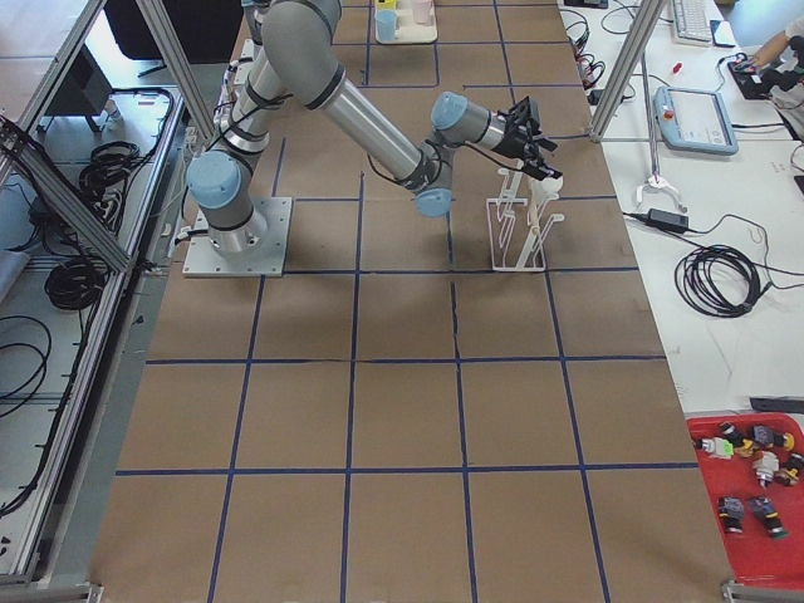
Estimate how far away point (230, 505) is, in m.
0.915
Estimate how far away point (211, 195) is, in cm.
102.1
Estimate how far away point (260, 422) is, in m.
0.995
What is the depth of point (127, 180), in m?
2.202
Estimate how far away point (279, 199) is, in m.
1.289
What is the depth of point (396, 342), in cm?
108.7
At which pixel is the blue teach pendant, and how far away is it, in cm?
(684, 118), 151.9 cm
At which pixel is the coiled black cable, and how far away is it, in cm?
(694, 280), 124.1 cm
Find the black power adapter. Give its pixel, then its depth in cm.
(666, 219), 132.5 cm
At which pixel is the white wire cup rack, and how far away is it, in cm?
(515, 244), 121.2 cm
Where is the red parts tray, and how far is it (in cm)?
(753, 462), 99.8 cm
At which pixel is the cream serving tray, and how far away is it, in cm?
(410, 30), 168.7 cm
